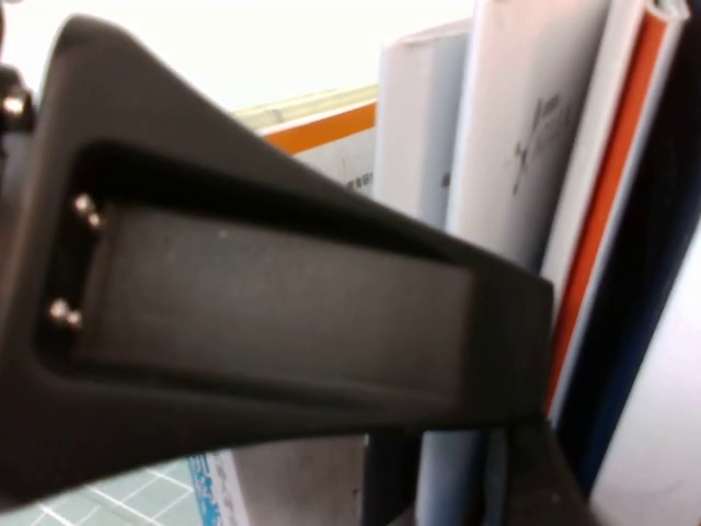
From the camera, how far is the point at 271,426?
The depth is 7.2 centimeters.
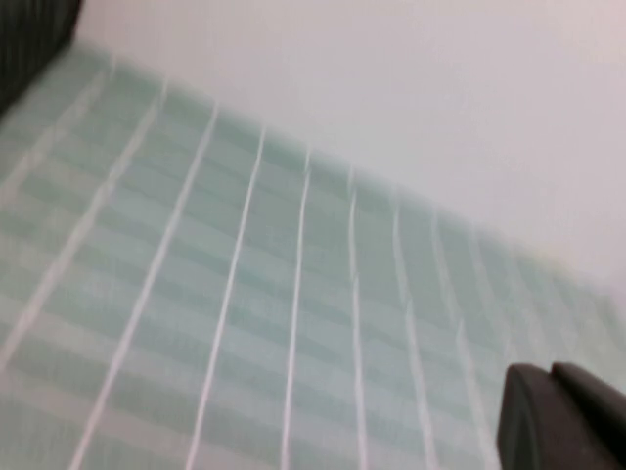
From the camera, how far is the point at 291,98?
The depth is 54.2 centimeters.
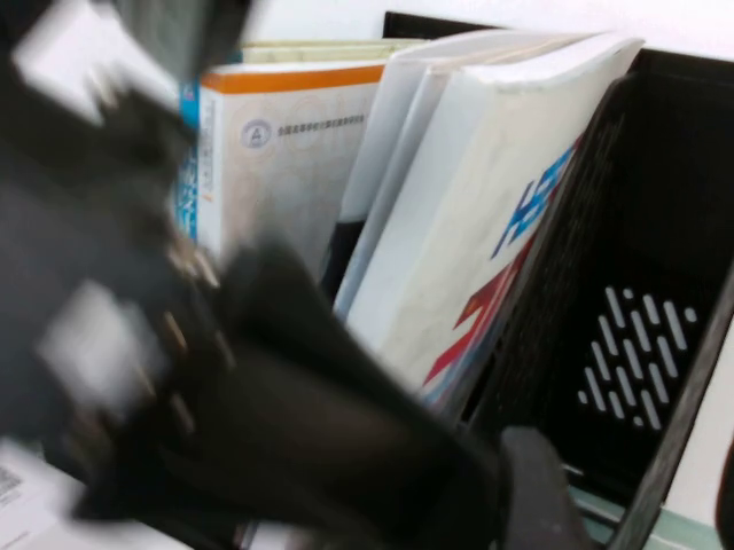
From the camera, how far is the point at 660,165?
The depth is 36.7 centimeters.
